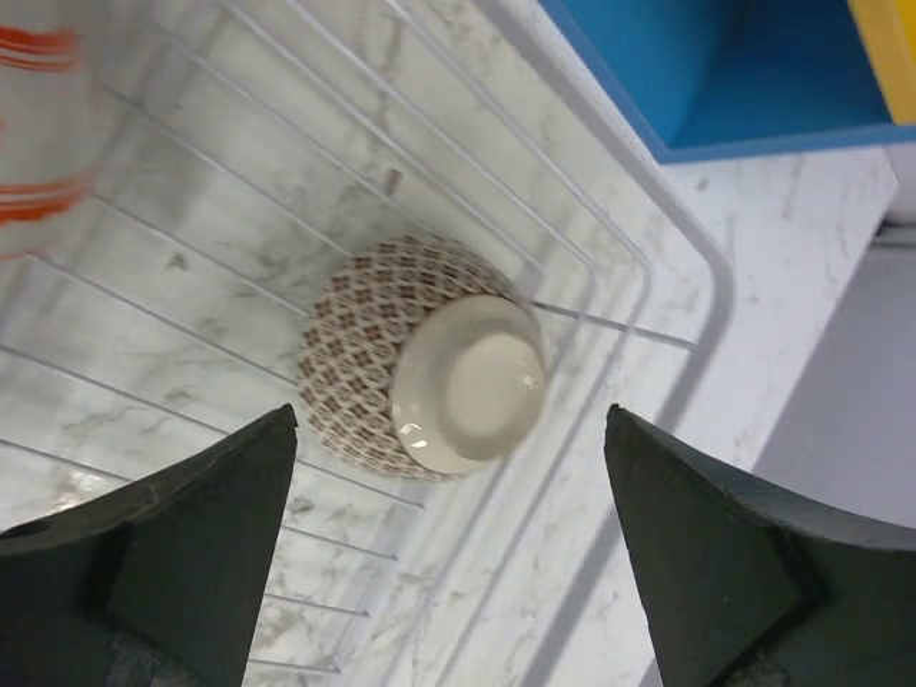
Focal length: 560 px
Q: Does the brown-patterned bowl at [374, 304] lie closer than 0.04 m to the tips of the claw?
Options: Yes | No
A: No
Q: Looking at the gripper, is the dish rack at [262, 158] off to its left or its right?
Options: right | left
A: left
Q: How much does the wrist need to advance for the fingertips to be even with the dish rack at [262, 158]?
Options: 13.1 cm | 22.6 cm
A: 13.1 cm
